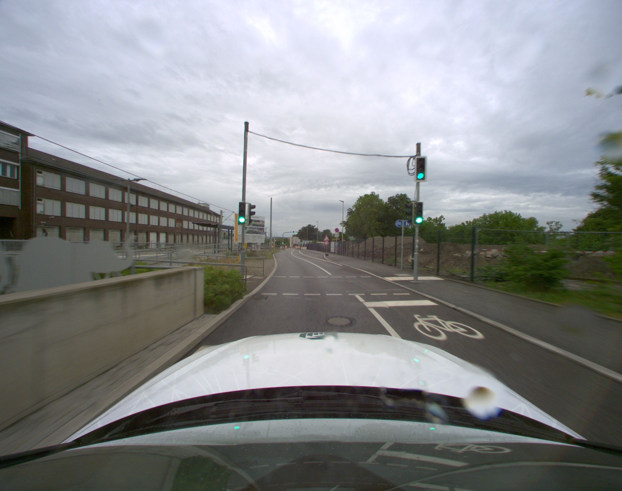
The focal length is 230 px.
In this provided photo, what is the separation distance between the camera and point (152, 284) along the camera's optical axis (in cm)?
339

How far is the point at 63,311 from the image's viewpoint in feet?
7.32

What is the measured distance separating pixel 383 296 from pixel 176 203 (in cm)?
8227

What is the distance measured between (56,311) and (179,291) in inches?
74.1

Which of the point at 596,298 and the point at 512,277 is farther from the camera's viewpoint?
the point at 512,277

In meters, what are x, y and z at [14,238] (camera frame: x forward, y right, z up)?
(34.98, -45.16, 0.85)

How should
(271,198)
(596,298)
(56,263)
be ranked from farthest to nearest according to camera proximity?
1. (271,198)
2. (596,298)
3. (56,263)

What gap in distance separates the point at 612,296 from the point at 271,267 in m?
14.2

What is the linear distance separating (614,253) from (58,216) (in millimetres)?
60972

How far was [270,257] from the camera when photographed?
27.4 m

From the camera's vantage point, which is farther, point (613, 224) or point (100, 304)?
point (613, 224)

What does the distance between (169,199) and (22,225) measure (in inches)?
1383

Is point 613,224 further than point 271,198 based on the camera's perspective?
No

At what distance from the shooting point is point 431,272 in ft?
37.5

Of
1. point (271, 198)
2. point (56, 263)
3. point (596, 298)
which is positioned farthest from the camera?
point (271, 198)

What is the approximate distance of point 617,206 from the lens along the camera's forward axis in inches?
364

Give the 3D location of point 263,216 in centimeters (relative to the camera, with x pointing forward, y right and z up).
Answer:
(2691, -596, 314)

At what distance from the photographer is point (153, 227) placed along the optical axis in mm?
62885

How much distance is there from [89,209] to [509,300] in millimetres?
62629

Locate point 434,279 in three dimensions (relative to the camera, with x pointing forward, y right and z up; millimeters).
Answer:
(9468, 4834, -1432)

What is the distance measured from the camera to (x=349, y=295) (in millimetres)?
6980

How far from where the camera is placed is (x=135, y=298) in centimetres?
309

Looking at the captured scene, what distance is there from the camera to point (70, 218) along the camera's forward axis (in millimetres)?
41338
